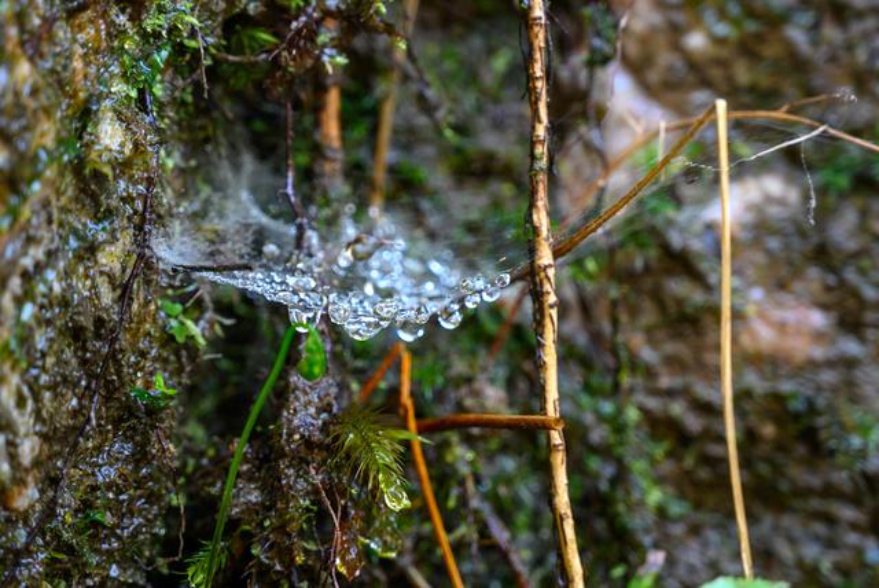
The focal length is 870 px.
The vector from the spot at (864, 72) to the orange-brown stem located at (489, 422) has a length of 10.4 centimeters.
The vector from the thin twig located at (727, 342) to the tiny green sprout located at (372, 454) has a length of 4.9 centimeters.
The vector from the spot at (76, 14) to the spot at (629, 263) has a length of 10.5 centimeters.
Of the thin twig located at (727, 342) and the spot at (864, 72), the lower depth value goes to the thin twig located at (727, 342).
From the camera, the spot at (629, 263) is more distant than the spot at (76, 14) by 7.0 centimeters.
